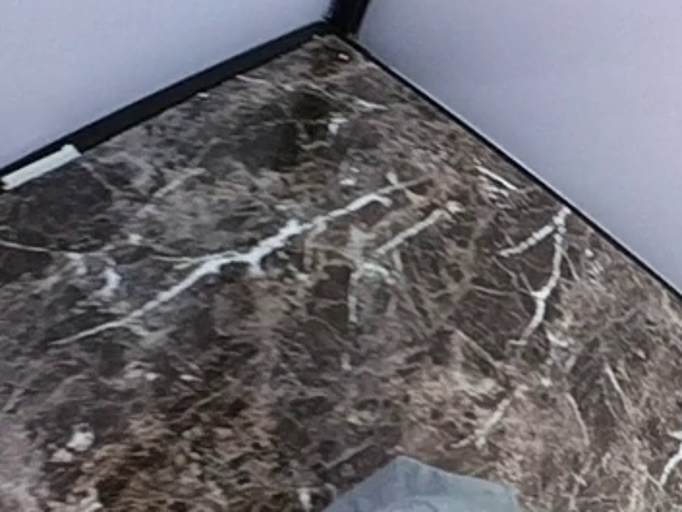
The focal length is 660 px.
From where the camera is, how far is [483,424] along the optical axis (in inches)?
16.67

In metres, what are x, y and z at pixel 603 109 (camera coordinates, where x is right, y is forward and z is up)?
(0.258, 0.603, 0.141)

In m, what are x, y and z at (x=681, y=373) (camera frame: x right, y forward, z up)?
(0.290, 0.513, -0.104)

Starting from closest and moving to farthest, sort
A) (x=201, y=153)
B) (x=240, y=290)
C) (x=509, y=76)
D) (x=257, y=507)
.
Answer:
1. (x=257, y=507)
2. (x=240, y=290)
3. (x=201, y=153)
4. (x=509, y=76)

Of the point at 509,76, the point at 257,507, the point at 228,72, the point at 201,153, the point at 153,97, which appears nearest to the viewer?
the point at 257,507

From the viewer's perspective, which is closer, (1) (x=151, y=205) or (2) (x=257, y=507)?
(2) (x=257, y=507)

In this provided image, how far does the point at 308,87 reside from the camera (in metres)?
0.58

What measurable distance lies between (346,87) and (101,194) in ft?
0.87

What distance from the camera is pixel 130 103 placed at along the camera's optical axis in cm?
52.8

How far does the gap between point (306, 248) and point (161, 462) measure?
18.8 centimetres

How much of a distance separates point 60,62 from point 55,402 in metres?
0.24

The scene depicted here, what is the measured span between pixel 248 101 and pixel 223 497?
0.33m

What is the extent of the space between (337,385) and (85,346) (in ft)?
0.51

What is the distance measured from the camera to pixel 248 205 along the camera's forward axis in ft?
1.56

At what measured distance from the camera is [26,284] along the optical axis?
37.7cm

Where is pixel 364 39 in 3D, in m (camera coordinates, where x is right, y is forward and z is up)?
(0.027, 0.729, 0.246)

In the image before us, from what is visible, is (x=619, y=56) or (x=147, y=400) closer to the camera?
(x=147, y=400)

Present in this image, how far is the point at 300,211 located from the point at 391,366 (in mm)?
135

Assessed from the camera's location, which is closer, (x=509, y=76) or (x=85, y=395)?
(x=85, y=395)

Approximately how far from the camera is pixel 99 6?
420mm

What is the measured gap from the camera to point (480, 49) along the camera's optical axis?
0.65 meters

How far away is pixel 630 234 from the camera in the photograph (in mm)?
653

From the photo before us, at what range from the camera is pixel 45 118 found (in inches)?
17.70
